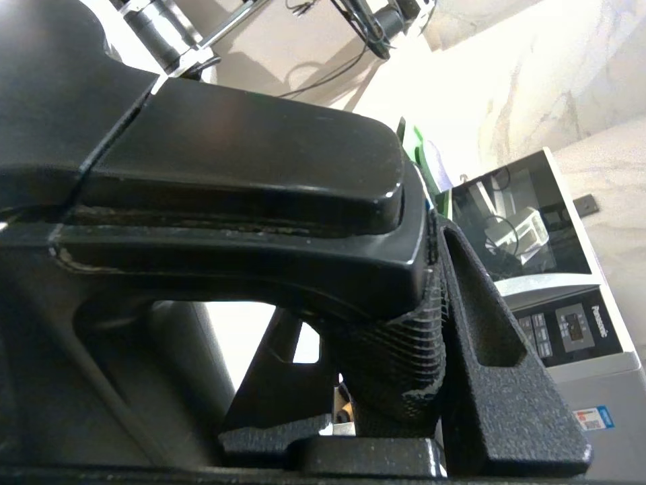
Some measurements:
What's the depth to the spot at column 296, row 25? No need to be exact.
55 inches, roughly.
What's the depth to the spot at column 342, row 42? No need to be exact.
53 inches, roughly.
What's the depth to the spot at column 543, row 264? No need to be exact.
22 inches, roughly.
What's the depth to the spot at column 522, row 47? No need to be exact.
45 inches, roughly.
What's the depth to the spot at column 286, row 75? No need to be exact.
59 inches, roughly.
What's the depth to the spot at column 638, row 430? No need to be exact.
19 inches, roughly.
